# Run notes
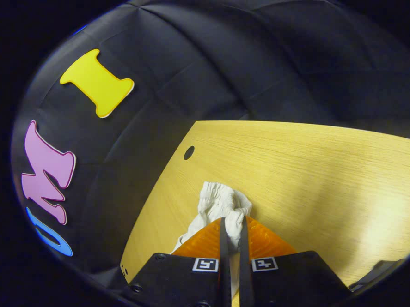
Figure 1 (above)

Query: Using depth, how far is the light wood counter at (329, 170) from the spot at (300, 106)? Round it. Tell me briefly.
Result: Roughly 40 cm in a straight line.
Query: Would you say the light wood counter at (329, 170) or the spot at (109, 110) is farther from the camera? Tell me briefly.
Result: That's the spot at (109, 110).
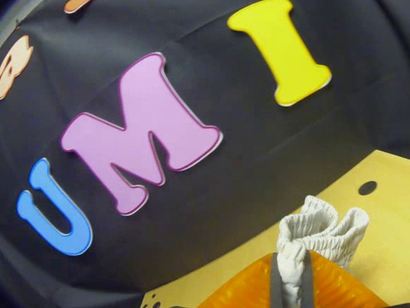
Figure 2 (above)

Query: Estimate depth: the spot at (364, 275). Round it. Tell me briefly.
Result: The spot at (364, 275) sits about 25 cm away.
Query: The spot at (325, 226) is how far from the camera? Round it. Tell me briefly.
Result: Roughly 14 cm from the viewpoint.
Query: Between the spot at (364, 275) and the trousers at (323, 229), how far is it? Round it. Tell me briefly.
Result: Around 25 cm.
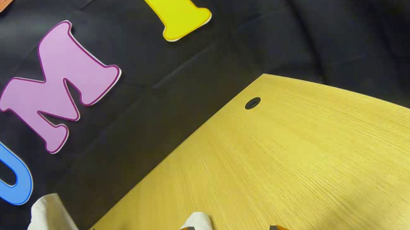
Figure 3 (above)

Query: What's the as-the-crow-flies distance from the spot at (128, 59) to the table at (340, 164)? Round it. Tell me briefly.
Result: The distance is about 59 cm.
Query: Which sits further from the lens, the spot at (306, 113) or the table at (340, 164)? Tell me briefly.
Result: The spot at (306, 113), it's more distant.
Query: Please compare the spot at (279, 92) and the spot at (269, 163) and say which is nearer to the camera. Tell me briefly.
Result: The spot at (269, 163) sits closer.
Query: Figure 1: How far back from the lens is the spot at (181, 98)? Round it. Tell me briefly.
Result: Around 55 cm.
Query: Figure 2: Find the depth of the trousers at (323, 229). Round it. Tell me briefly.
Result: Roughly 14 cm.
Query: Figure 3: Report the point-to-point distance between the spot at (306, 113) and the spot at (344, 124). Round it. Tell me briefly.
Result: 10 cm or so.
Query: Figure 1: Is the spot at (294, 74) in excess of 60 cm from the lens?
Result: No.
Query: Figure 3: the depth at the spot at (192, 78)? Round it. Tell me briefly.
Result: It's roughly 63 cm from the lens.
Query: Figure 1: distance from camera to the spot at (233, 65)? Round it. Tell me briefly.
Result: It's about 46 cm away.
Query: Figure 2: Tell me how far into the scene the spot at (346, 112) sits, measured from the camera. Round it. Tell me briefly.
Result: It's 51 cm away.
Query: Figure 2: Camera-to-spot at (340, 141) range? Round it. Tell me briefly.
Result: Depth: 53 cm.
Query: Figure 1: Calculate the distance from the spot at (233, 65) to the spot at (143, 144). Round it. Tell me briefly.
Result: 47 cm
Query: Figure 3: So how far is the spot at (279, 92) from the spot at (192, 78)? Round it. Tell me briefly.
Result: roughly 27 cm
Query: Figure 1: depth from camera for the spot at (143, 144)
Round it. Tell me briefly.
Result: Somewhere near 52 cm.
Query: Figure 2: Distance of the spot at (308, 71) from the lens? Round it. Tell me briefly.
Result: It's roughly 49 cm from the lens.
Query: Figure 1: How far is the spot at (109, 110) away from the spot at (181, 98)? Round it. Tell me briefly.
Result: Best guess: 28 cm.
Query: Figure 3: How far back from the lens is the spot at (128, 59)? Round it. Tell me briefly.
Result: 56 cm, roughly.
